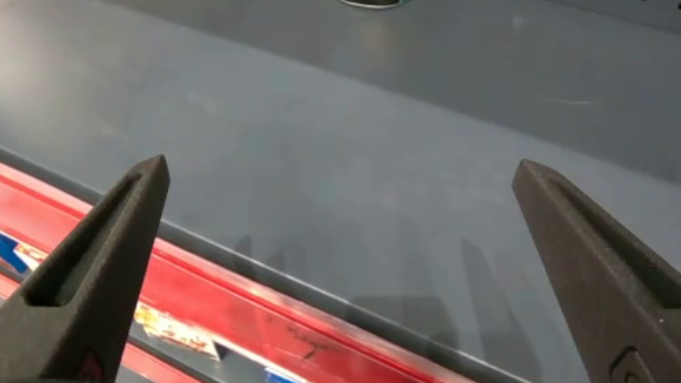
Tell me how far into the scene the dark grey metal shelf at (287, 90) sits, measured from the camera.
It's roughly 12 in from the lens.
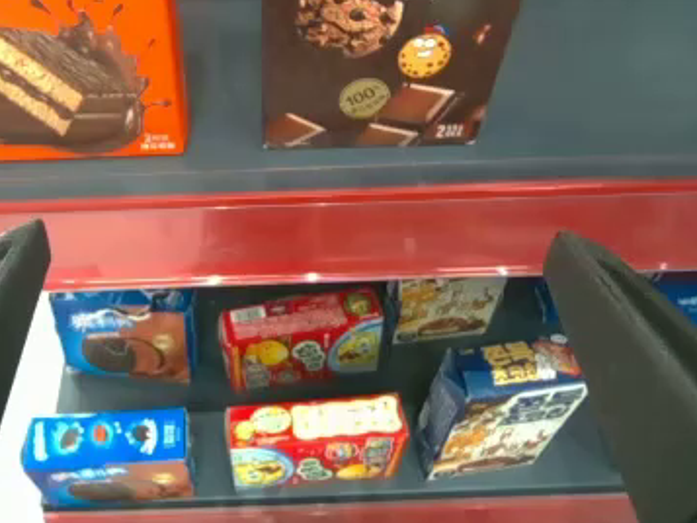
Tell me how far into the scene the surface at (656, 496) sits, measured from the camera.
It's roughly 4 in from the lens.
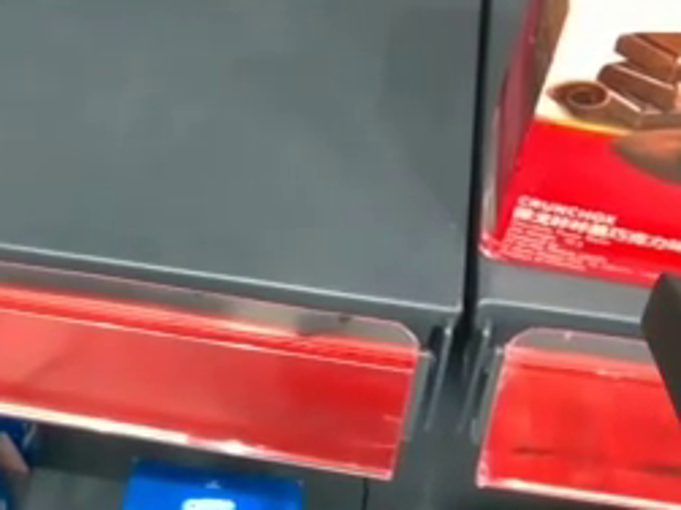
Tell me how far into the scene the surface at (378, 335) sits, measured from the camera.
It's roughly 8 in from the lens.
